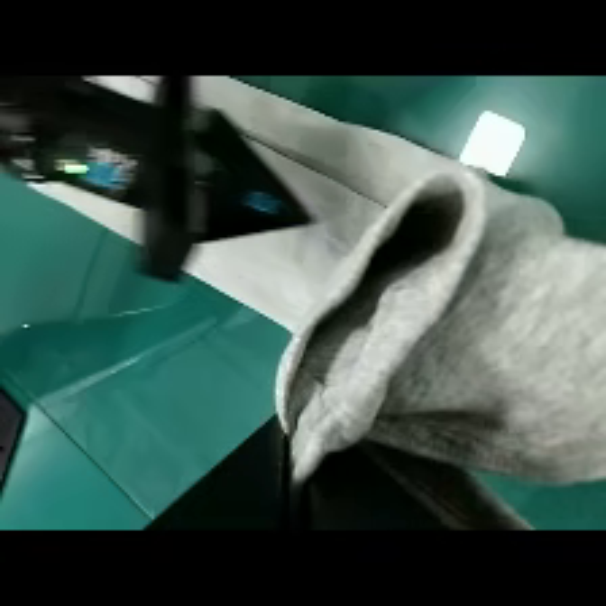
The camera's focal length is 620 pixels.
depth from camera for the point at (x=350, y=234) 0.378 m
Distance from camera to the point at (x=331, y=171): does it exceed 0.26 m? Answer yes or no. Yes
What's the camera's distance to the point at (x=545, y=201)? 0.318 m
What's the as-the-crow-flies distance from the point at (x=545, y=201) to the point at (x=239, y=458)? 0.256 m
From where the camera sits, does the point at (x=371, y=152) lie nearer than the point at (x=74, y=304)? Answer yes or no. Yes
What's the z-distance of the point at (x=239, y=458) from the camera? 0.134 m
